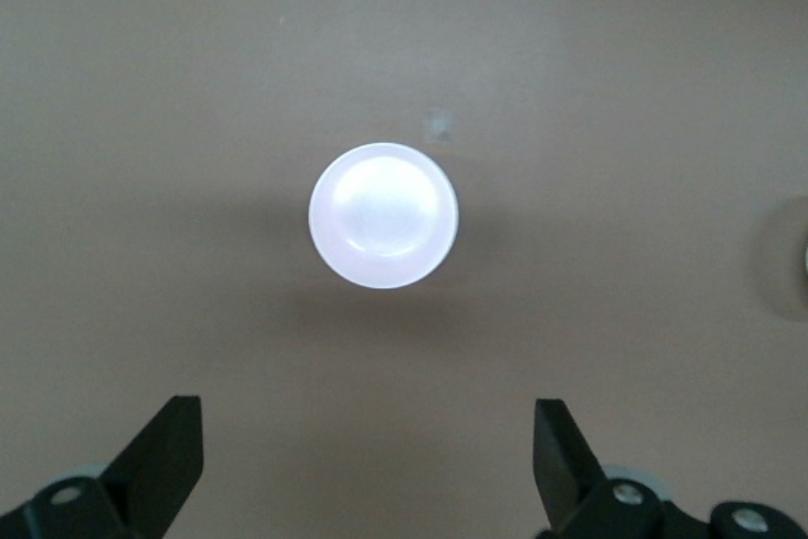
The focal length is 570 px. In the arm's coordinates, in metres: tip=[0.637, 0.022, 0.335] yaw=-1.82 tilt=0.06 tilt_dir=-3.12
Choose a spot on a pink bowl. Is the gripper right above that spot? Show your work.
Pink bowl: at (380, 217)
Where the gripper would land: (389, 212)
Error right in the image ≈ -0.007 m
Error up in the image ≈ -0.005 m
Image right, in the arm's axes = (cos(yaw), sin(yaw)) = (cos(-1.82), sin(-1.82)) = (-0.247, -0.969)
Image up, in the arm's axes = (-sin(yaw), cos(yaw)) = (0.969, -0.247)
Move = error right × image right + error up × image up = -0.007 × (-0.247, -0.969) + (-0.005) × (0.969, -0.247) = (-0.003, 0.008) m
Goal = tip + move = (0.637, 0.022) + (-0.003, 0.008) = (0.634, 0.030) m
Length of the move = √((-0.003)² + 0.008²) = 0.009 m
Lined up (within 0.02 m)? 0.009 < 0.02, so yes
